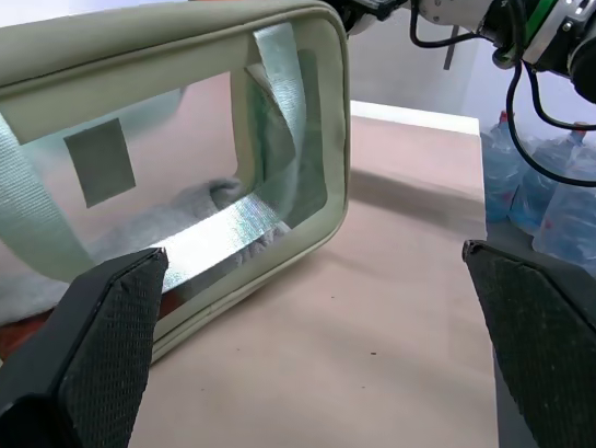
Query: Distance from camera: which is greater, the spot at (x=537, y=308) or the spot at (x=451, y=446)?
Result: the spot at (x=451, y=446)
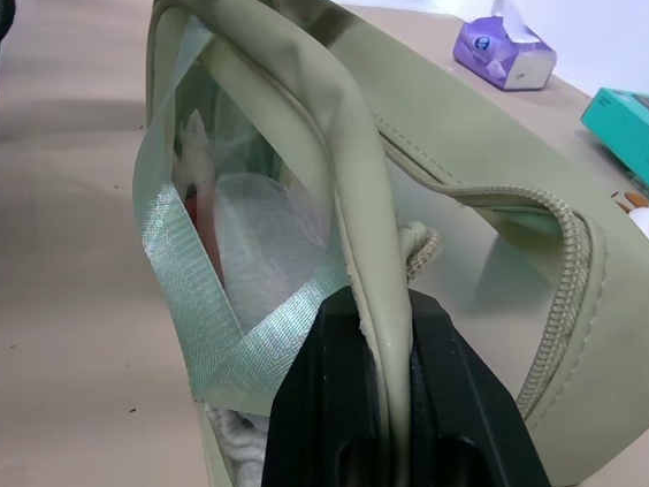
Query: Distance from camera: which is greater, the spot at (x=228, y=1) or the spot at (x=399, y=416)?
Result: the spot at (x=228, y=1)
